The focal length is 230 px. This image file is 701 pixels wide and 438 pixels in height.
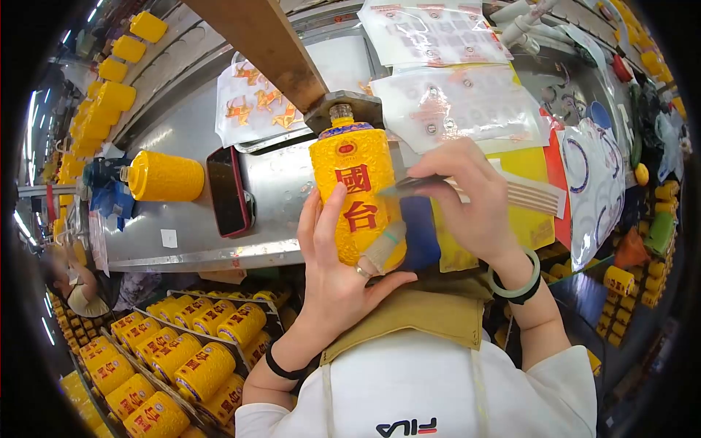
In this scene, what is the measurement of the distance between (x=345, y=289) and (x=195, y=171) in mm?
381

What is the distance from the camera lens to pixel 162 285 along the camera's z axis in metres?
1.215

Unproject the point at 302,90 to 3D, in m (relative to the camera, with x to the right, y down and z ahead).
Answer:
(-0.056, -0.122, 0.199)

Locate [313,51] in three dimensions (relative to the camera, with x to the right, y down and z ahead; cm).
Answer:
(-8.4, -30.3, 33.9)

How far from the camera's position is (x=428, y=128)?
318 mm

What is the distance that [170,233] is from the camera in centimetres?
41.1

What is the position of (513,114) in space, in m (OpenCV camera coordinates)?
(0.275, -0.172, 0.299)

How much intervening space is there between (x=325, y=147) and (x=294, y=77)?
75 millimetres

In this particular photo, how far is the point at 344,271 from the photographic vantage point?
206 mm

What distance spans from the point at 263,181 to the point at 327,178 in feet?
0.678

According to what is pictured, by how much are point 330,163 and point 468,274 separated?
1.341 ft

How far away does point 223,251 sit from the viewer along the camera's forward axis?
392mm

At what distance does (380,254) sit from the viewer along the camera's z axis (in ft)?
0.660

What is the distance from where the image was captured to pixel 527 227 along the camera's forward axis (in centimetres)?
30.2

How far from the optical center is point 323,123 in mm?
266

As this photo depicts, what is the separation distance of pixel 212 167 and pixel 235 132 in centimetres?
32.5

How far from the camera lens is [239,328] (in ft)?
1.521

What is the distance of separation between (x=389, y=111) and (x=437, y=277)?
309 mm
